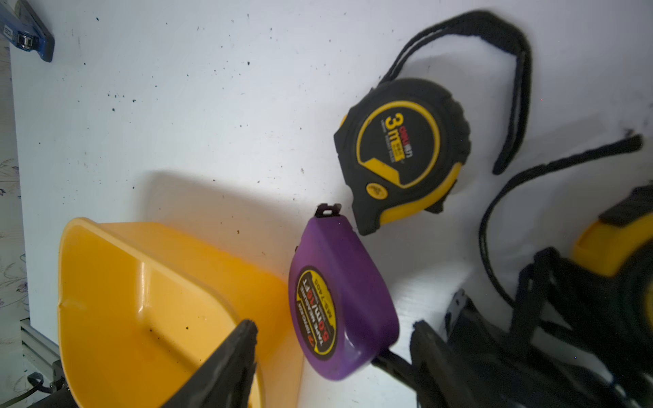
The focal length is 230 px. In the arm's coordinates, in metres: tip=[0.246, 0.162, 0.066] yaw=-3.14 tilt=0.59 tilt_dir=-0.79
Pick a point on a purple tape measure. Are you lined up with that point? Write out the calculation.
Purple tape measure: pixel (339, 303)
Spot straight below the gripper: (336, 325)
Error right in the picture ≈ 0.000 m
Error up in the picture ≈ 0.009 m
Picture right, in the arm's axes = (cos(yaw), sin(yaw)) = (cos(-3.14), sin(-3.14)) = (-1.000, -0.002)
Picture up, in the arm's axes = (-sin(yaw), cos(yaw)) = (0.002, -1.000)
Move = error right × picture right + error up × picture up = 0.000 × (-1.000, -0.002) + 0.009 × (0.002, -1.000) = (0.000, -0.009) m
Target = tip + move = (0.246, 0.162) + (0.000, -0.009) = (0.246, 0.153) m
Length of the move = √(0.000² + (-0.009)²) = 0.009 m
Lined up (within 0.02 m)? 0.009 < 0.02, so yes
